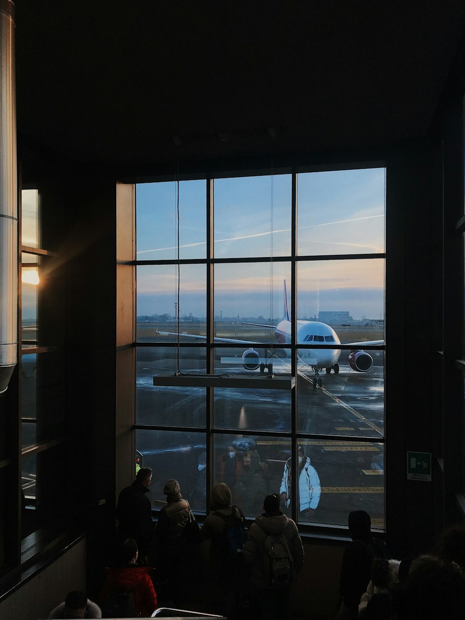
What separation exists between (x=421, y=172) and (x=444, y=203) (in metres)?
1.15

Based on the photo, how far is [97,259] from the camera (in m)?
5.31

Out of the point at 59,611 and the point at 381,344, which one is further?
the point at 381,344

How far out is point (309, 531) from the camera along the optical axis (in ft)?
16.0

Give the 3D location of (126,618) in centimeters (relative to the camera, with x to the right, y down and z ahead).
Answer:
(-21, 61, 90)

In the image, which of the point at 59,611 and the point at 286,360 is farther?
the point at 286,360

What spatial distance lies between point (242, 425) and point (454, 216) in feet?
10.3

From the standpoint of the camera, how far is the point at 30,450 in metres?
4.58

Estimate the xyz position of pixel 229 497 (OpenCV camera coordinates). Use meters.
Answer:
(-0.02, 1.80, 4.35)

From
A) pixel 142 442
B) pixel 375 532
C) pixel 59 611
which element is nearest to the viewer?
pixel 59 611

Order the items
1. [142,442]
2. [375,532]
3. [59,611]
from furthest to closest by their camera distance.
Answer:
[142,442] > [375,532] > [59,611]

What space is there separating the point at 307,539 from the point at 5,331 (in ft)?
12.7

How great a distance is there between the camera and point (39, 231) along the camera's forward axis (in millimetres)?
4910

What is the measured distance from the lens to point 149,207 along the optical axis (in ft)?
18.6

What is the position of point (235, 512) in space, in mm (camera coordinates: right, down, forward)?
(33, 1904, 4270)

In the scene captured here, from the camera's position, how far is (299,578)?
4660 millimetres

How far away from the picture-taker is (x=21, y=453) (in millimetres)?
4418

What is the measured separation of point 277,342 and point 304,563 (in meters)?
2.31

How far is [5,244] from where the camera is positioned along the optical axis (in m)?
2.21

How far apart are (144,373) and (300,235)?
251 cm

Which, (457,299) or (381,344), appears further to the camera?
(381,344)

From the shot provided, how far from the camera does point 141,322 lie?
566 cm

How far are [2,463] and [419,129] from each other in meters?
4.93
